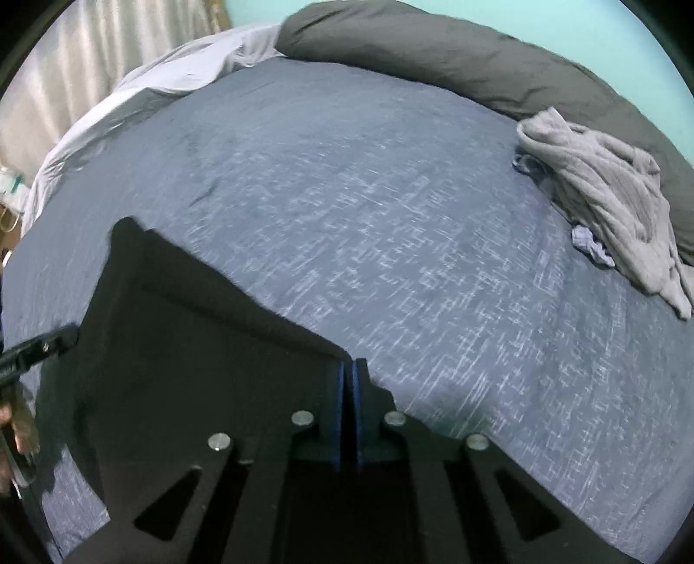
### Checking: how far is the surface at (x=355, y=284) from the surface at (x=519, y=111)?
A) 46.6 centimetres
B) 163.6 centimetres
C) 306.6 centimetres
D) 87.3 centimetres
A

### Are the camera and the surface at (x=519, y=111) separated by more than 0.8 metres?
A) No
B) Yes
A

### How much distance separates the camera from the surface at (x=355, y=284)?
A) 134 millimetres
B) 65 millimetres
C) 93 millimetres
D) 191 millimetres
D

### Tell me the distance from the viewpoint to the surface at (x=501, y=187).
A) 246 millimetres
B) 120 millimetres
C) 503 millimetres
A

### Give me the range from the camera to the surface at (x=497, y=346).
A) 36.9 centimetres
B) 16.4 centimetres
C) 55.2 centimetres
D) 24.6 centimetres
B

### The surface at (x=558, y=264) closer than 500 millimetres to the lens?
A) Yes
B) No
A

